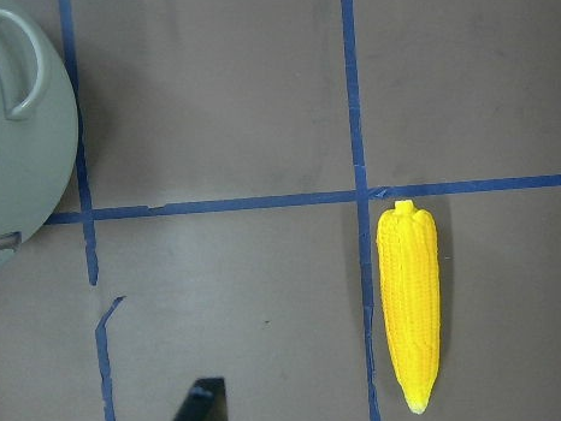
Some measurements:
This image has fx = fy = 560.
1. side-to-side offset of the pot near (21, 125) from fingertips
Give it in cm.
About 24 centimetres to the left, I think.
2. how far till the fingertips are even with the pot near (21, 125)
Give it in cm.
The pot near (21, 125): 23 centimetres.
